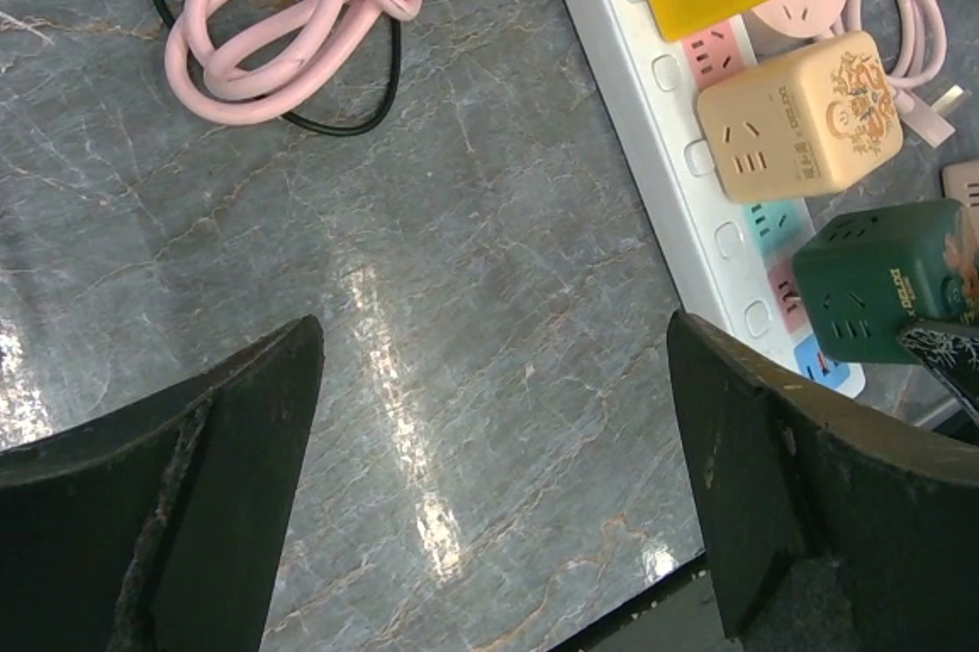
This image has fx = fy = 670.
Fingertips to the dark green cube plug: how far?
A: 10.4 cm
B: 19.7 cm

B: 19.7 cm

